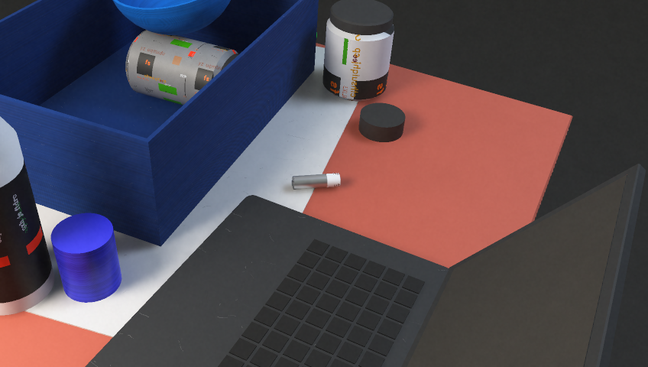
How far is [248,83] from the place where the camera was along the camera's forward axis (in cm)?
72.4

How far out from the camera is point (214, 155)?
693 mm

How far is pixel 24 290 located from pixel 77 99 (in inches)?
12.91

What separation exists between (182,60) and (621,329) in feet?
3.87

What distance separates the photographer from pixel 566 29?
105.65 inches

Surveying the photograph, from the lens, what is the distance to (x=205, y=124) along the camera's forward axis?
0.65 m

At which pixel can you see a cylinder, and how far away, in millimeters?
(86,257), 548 millimeters

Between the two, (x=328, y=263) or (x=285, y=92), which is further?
(x=285, y=92)

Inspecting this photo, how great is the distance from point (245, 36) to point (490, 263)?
0.52 m

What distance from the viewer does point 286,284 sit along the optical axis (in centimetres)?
59.2

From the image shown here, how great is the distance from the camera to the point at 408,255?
2.071ft

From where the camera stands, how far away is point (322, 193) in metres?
0.72

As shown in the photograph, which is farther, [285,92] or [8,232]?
[285,92]

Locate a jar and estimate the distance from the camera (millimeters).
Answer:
(358, 49), 811 millimeters

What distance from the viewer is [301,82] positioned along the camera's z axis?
0.88m

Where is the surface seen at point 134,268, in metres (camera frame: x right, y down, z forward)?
(-0.171, 0.077, 0.613)

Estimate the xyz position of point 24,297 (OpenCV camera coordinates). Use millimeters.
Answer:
(-248, 94, 560)

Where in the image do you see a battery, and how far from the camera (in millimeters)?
[315,181], 710 millimeters

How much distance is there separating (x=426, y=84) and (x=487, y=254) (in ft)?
1.27
